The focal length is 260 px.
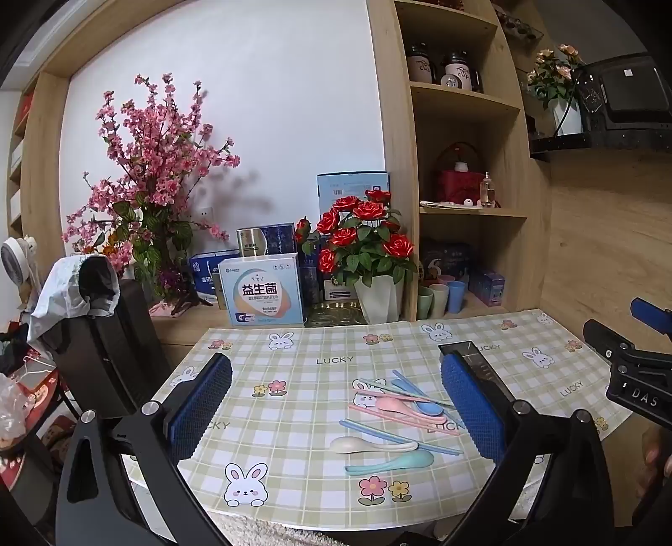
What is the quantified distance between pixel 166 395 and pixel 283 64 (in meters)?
1.295

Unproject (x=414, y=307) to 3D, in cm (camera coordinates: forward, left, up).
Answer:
(76.7, -24.8, -8.8)

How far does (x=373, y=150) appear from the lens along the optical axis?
0.966 metres

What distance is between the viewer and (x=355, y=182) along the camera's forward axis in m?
0.931

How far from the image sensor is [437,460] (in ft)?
1.055

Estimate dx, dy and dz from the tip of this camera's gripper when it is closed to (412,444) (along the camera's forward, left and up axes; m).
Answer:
(0.231, -0.135, -0.249)

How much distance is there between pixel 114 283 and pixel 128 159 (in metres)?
0.520

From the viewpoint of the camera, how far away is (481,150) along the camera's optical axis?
86.6 cm

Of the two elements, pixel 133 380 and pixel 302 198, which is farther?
pixel 302 198

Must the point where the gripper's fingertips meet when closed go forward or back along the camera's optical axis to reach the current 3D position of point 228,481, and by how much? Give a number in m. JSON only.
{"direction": "forward", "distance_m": 0.165}

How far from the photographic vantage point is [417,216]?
0.682m

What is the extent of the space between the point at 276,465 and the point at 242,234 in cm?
77.3

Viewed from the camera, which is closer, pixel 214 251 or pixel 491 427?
pixel 491 427

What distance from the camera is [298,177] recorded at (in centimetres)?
100.9

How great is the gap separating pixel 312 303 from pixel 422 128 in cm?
85.1

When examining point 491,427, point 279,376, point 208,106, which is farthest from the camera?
point 208,106

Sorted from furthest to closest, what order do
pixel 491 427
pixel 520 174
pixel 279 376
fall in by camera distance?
pixel 520 174 > pixel 279 376 > pixel 491 427

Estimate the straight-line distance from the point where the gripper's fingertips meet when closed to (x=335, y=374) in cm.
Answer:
48.3

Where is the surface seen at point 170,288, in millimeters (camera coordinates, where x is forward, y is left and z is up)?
(1010, 747, -44)

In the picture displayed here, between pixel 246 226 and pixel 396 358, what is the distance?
82.9 cm

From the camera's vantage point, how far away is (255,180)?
1.012m

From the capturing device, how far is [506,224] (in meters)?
0.799

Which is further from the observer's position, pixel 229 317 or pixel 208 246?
pixel 208 246

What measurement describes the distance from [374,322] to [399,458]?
0.513 meters

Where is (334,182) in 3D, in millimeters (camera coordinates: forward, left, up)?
(930, -3, 365)

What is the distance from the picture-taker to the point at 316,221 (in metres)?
1.068

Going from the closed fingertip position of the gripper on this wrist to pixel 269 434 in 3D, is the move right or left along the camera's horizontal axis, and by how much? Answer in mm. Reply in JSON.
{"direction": "left", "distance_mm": 121}
